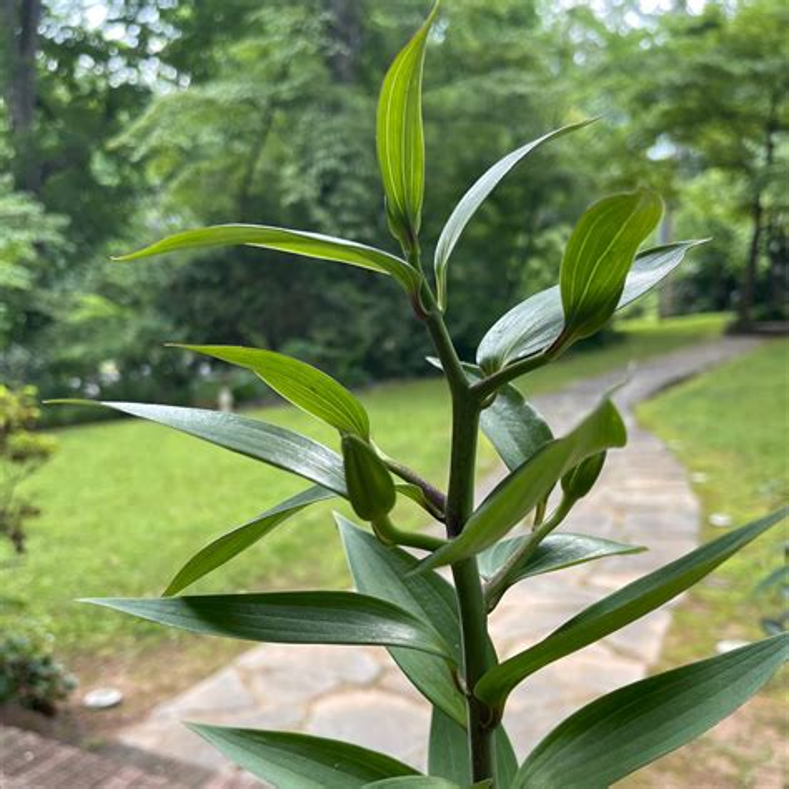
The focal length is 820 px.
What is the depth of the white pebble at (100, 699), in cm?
228.1
